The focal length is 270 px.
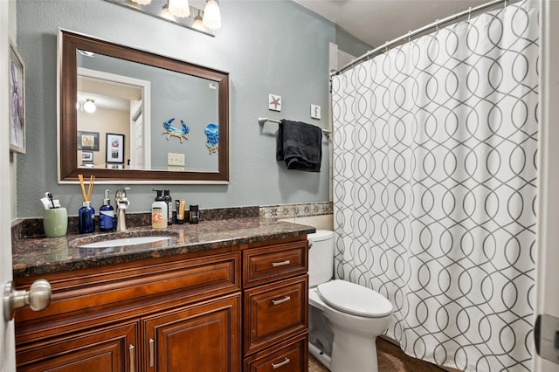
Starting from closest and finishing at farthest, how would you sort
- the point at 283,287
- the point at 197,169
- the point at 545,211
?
the point at 545,211
the point at 283,287
the point at 197,169

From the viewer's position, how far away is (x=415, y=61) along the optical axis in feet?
5.42

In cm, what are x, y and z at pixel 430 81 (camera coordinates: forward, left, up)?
(159, -89, 61)

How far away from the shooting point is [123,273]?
2.98ft

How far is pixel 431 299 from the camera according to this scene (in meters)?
1.58

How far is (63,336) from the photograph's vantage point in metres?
0.81

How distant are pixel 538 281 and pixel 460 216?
1.31 m

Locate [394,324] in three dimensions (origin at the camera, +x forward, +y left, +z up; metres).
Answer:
(1.78, -0.76, -0.91)

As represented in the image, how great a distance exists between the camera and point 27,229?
1.17 meters

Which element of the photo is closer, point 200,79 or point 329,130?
point 200,79

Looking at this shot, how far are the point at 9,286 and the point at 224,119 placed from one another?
54.1 inches

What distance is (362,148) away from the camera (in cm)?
199

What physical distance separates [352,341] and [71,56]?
2083 millimetres

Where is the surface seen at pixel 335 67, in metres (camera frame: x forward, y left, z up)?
(2.30, -0.48, 1.01)

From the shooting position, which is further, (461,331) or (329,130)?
(329,130)

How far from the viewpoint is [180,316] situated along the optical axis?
101 cm

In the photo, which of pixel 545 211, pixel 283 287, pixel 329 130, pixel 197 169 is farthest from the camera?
pixel 329 130

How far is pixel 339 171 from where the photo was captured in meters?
2.18

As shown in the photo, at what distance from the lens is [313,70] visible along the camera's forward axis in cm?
217

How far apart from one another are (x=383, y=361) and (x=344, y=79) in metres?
2.03

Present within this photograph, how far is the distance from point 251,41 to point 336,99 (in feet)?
2.60

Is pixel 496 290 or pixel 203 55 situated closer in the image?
pixel 496 290

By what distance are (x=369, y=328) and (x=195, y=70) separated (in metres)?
1.78
